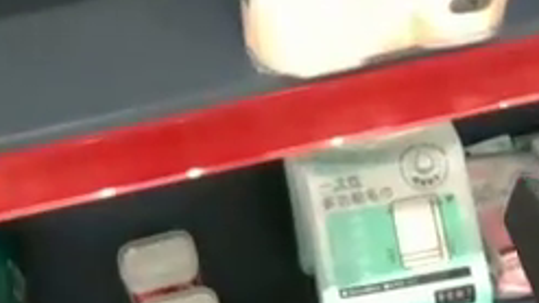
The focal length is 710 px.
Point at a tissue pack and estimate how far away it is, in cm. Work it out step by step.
Position in the image: (391, 229)
Edges: (312, 256), (474, 221)
Size in the image = sqrt((474 - 312)^2 + (256 - 221)^2) = 166 px
Physical size ≈ 16.9 cm
Distance from the camera = focal length * physical size / size in the image = 710 * 16.9 / 166 = 72.3 cm
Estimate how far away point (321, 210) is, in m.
0.714
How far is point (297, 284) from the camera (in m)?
0.777
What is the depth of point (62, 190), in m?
0.423
